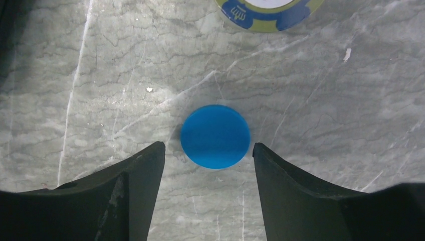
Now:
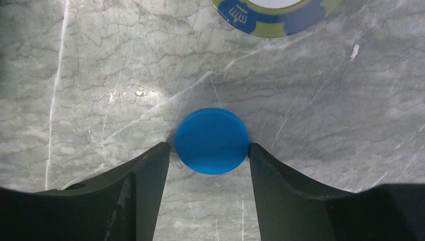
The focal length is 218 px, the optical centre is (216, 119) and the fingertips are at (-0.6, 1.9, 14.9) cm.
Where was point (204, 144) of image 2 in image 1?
[208, 139]
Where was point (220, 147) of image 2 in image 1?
[222, 142]
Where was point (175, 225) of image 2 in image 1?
[178, 220]
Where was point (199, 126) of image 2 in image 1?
[203, 121]
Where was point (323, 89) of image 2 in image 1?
[319, 89]
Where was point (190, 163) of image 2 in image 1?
[194, 157]
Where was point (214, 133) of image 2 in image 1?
[217, 128]
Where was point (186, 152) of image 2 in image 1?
[190, 147]
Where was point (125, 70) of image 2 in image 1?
[137, 68]
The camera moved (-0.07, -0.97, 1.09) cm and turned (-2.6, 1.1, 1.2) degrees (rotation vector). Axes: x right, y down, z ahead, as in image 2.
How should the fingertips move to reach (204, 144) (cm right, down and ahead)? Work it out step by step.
Match in image 1: (208, 139)
Lens distortion: small
With the camera's turn undone = (208, 139) rotated by (2.6, -1.1, -1.2) degrees = (204, 129)
Shift in y = 129 − 144 = -15 px
Pixels from centre = 129 − 119 = 10 px
Depth = (focal length × move down − pixels from centre × move ahead) ÷ shift = (218 × (-0.97) − 10 × 1.09) ÷ (-15) = (-211.46 − 10.9) ÷ (-15) = -222.36 ÷ (-15) = 14.8 cm
Right of the camera = (x − centre x) × depth ÷ focal length = (204 − 216) × 14.8 ÷ 218 = -0.8 cm
Down from the camera = (y − centre y) × depth ÷ focal length = (144 − 119) × 14.8 ÷ 218 = 1.7 cm
Offset = (right, down, depth) − fingertips = (-0.8, 1.7, 14.8) − (-0.6, 1.9, 14.9) = (-0.2, -0.2, -0.1) cm
Between the fingers? yes
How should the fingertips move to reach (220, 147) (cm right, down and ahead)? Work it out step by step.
Match in image 1: (222, 142)
Lens distortion: small
With the camera's turn undone = (222, 142) rotated by (2.6, -1.1, -1.2) degrees = (218, 132)
Shift in y = 132 − 147 = -15 px
Pixels from centre = 132 − 119 = 13 px
Depth = (focal length × move down − pixels from centre × move ahead) ÷ shift = (218 × (-0.97) − 13 × 1.09) ÷ (-15) = (-211.46 − 14.17) ÷ (-15) = -225.63 ÷ (-15) = 15.0 cm
Right of the camera = (x − centre x) × depth ÷ focal length = (220 − 216) × 15.0 ÷ 218 = 0.3 cm
Down from the camera = (y − centre y) × depth ÷ focal length = (147 − 119) × 15.0 ÷ 218 = 1.9 cm
Offset = (right, down, depth) − fingertips = (0.3, 1.9, 15.0) − (-0.6, 1.9, 14.9) = (0.9, 0.0, 0.1) cm
Between the fingers? yes
